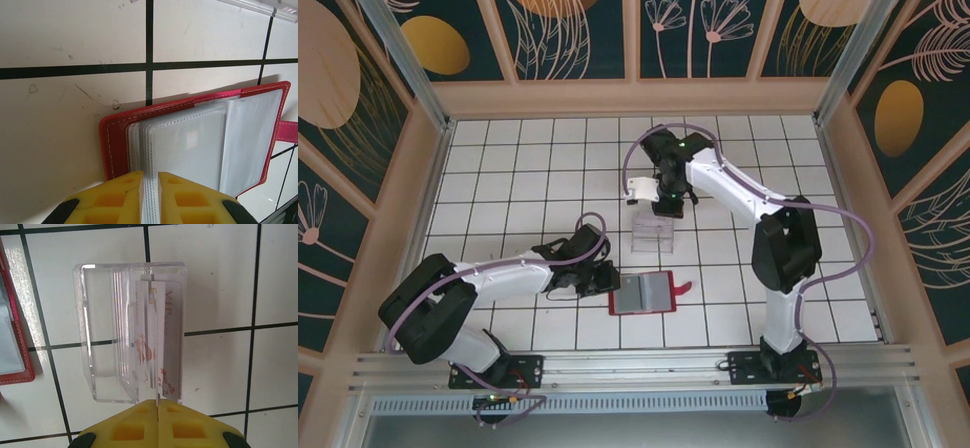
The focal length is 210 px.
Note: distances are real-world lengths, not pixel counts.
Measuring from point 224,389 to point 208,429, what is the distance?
17.1cm

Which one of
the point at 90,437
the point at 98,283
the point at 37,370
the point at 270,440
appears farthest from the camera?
the point at 270,440

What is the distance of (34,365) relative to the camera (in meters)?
0.198

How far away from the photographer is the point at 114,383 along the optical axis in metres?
0.208

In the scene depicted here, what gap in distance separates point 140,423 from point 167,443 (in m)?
0.015

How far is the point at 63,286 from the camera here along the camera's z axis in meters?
0.179

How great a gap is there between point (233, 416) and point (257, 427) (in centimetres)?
3.7

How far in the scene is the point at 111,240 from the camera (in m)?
0.171

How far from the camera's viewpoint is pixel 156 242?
0.174 m

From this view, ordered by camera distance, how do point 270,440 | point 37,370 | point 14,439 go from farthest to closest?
point 270,440 > point 14,439 > point 37,370

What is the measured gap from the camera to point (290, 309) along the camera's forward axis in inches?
7.86

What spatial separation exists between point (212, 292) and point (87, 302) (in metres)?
0.114

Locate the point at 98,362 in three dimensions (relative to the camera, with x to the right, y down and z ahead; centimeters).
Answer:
(-4.9, 2.5, 20.0)

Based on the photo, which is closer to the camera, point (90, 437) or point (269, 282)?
point (90, 437)

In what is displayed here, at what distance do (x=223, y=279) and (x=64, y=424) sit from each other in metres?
0.219

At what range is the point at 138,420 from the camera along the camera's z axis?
2.80 inches

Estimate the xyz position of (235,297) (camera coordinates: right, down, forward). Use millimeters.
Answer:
(82, -36, 192)

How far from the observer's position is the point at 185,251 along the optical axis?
17.8 cm

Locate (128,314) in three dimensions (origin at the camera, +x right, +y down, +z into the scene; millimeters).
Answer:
(-18, -20, 186)

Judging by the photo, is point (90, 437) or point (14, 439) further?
point (14, 439)

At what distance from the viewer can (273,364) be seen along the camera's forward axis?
0.216 meters

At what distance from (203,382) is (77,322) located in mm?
140

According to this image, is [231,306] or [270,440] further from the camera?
[270,440]
